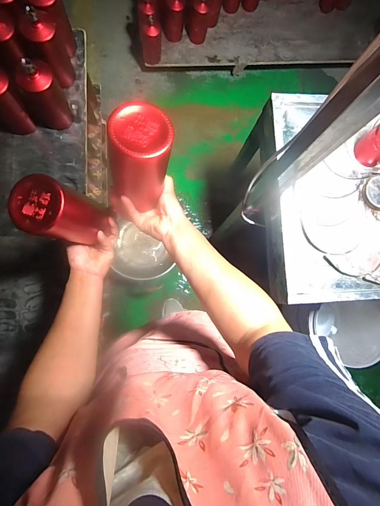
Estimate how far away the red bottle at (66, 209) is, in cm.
48.3
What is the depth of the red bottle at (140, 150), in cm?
43.7
